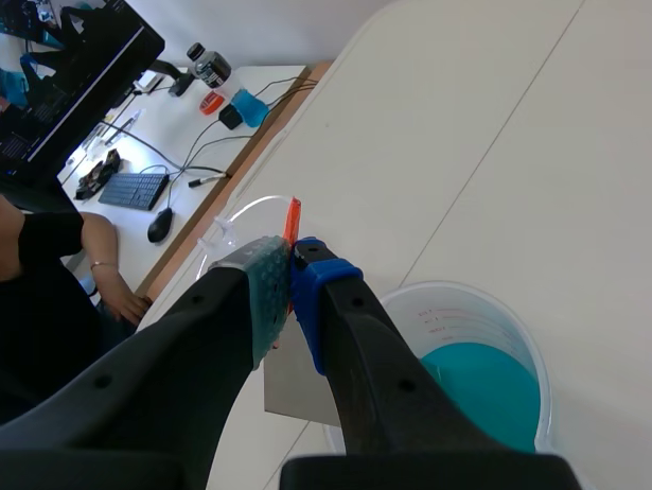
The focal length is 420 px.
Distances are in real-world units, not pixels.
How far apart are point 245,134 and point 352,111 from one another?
0.656m

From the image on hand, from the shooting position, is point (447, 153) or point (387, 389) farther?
point (447, 153)

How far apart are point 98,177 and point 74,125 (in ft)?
0.884

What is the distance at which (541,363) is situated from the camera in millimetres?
155

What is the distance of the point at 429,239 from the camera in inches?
12.29

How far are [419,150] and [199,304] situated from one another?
0.314 meters

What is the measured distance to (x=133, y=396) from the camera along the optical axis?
6.3 cm

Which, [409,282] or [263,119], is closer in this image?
[409,282]

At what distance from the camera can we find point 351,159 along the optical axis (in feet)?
1.348

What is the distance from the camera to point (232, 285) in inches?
3.80

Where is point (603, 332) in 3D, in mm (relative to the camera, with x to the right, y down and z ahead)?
(150, 47, 220)

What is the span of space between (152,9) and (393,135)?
1.372 m

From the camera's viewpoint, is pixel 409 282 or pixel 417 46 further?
pixel 417 46

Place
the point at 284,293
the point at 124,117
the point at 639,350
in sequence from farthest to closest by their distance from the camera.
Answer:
the point at 124,117 → the point at 639,350 → the point at 284,293

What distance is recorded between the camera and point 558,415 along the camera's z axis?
0.212 m

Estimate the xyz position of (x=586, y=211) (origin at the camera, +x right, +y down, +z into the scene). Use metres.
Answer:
(0.165, -0.021, 0.257)

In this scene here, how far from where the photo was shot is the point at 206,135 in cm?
119.1

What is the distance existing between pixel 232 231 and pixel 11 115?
1.218 meters

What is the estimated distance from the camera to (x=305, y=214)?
40.7cm

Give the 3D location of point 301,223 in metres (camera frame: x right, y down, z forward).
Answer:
(-0.024, -0.021, 0.403)

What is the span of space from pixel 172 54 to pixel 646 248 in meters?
1.802

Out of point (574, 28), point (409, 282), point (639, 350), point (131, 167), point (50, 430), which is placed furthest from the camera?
point (131, 167)

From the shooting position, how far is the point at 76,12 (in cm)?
115.3
